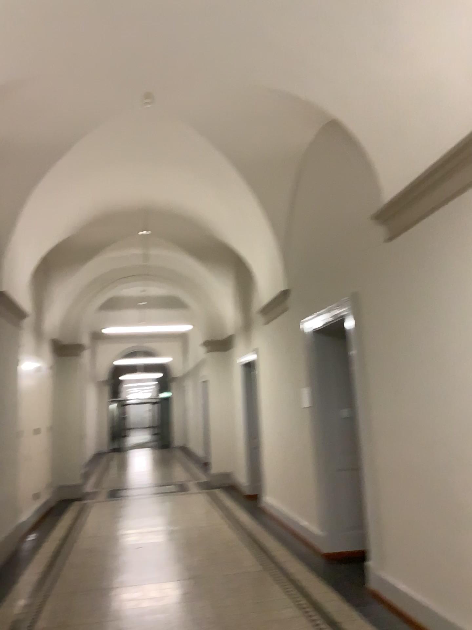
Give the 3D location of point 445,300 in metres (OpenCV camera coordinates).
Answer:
(1.33, -0.05, 3.33)

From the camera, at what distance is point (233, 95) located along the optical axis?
495 centimetres

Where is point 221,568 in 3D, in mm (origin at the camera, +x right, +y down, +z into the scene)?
(-128, 2424, 4887)

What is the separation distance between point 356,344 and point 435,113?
6.14 ft

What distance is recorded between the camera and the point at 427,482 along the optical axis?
3434 mm

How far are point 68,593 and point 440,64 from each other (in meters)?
4.90

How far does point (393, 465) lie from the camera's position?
3.76m

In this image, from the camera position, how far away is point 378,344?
412 cm

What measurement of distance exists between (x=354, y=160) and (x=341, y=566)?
11.5 ft

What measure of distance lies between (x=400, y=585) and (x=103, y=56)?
4.77 metres

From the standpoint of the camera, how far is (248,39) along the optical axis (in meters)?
4.18

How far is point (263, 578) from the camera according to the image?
461 cm

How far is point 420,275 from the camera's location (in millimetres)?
3564

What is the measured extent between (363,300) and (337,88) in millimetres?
1674

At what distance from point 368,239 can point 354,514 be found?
2.31 metres

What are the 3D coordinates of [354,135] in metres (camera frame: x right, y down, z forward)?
(0.93, -1.35, 4.11)

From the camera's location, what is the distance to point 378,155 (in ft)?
13.0

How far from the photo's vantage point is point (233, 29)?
410 cm
